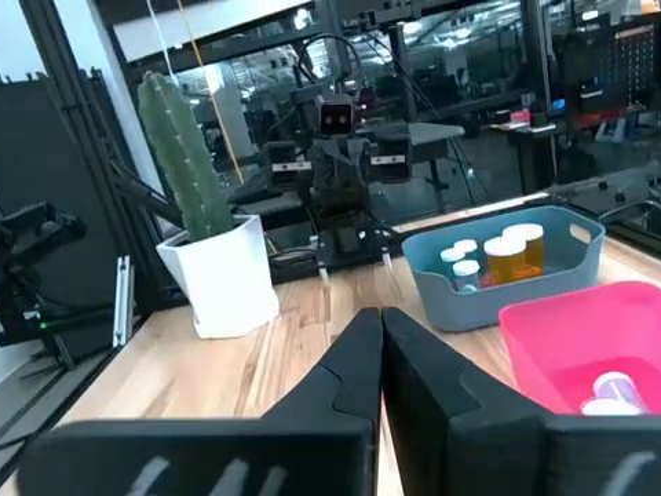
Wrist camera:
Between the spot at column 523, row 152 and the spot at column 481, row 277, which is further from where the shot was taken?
The spot at column 523, row 152 is deeper.
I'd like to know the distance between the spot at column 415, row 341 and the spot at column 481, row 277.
Estimated: 1.6 ft.
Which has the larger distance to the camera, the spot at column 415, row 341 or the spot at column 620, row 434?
The spot at column 415, row 341 is the farther one.
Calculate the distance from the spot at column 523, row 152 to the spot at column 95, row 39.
roughly 9.9 ft
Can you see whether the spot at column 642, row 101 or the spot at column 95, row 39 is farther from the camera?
That would be the spot at column 95, row 39.
